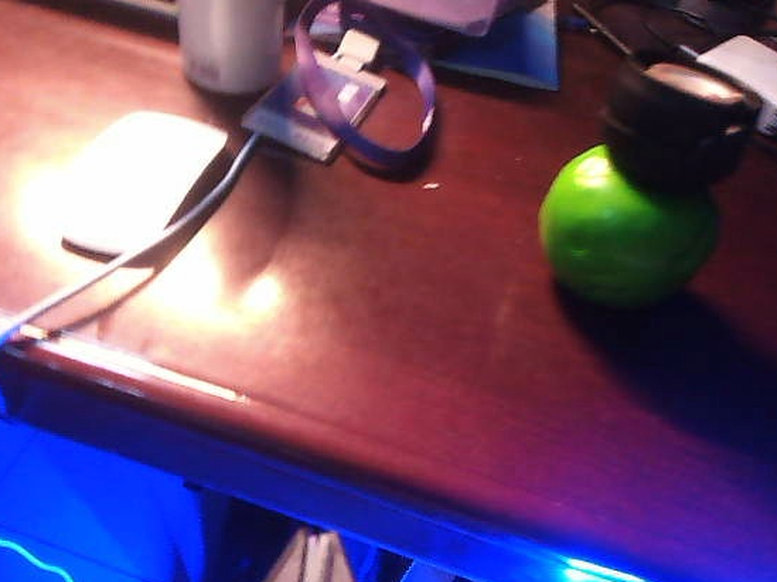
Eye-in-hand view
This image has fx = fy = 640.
Operator: the rounded green apple @ 624,244, width
A. 1.1 centimeters B. 4.1 centimeters C. 7.7 centimeters D. 2.2 centimeters
Robot: C
Operator: Between the purple lanyard @ 378,156 and the rounded green apple @ 624,244, which is further from where the shot was taken?
A. the purple lanyard B. the rounded green apple
Robot: A
